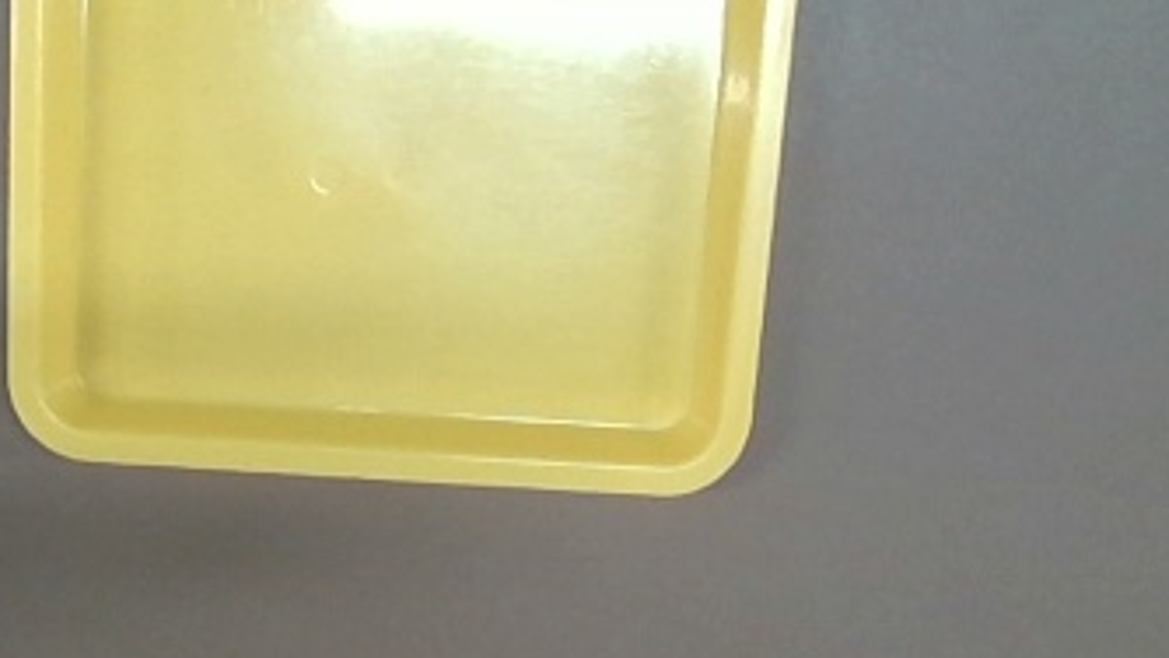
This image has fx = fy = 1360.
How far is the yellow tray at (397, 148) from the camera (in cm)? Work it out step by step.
Actual span ~ 33.2 cm
Edges: (11, 148), (776, 196)
Span in the image = sqrt((776 - 11)**2 + (196 - 148)**2) = 767 px
Depth = focal length * actual span / span in the image = 1360 * 33.2 / 767 = 58.9 cm
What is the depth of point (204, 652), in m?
0.65
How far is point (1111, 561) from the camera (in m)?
0.63
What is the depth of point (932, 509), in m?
0.63
